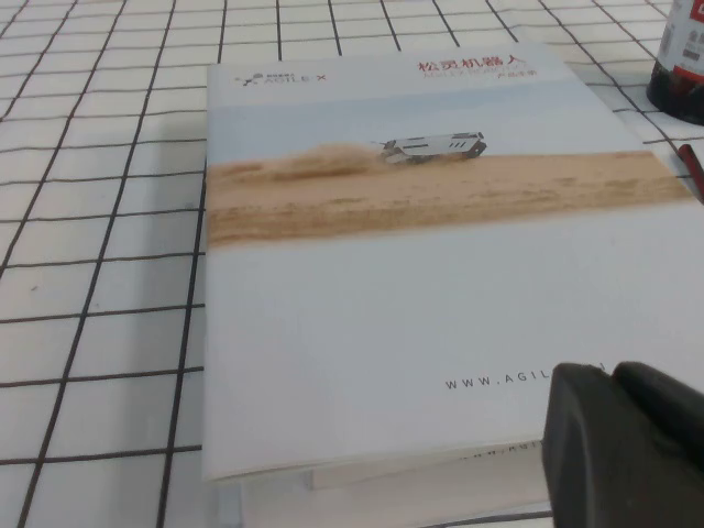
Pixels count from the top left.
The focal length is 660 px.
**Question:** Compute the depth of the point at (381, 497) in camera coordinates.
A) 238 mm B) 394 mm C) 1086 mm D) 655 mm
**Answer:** A) 238 mm

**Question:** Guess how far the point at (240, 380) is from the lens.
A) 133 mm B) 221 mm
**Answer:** B) 221 mm

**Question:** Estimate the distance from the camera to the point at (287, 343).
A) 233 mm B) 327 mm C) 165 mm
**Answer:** A) 233 mm

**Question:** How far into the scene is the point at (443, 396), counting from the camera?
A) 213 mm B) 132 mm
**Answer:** A) 213 mm

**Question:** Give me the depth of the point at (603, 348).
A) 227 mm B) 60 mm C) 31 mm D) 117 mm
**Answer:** A) 227 mm

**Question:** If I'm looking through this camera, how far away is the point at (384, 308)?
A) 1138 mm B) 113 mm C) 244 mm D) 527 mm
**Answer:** C) 244 mm

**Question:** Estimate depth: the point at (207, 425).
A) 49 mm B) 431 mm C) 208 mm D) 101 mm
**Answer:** C) 208 mm

